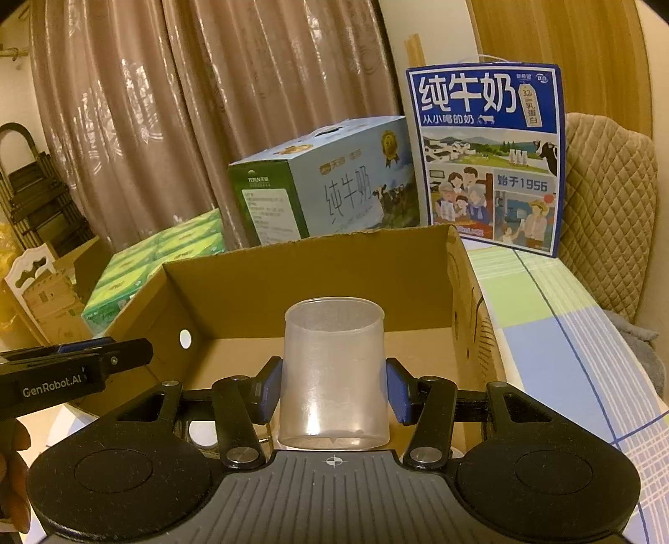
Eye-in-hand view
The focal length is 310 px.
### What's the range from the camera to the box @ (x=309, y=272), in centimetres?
31.5 centimeters.

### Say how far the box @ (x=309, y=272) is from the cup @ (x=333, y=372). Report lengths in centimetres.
20.3 centimeters.

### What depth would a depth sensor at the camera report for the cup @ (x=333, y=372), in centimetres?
12.0 centimeters.

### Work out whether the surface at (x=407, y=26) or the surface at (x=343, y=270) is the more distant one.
The surface at (x=407, y=26).

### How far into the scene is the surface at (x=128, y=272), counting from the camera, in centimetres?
44.7 centimeters.

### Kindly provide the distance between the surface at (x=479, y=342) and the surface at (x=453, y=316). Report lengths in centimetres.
15.6 centimeters.

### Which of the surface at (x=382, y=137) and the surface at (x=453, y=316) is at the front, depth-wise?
The surface at (x=453, y=316).

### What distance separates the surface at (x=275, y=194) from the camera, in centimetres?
34.9 centimeters.

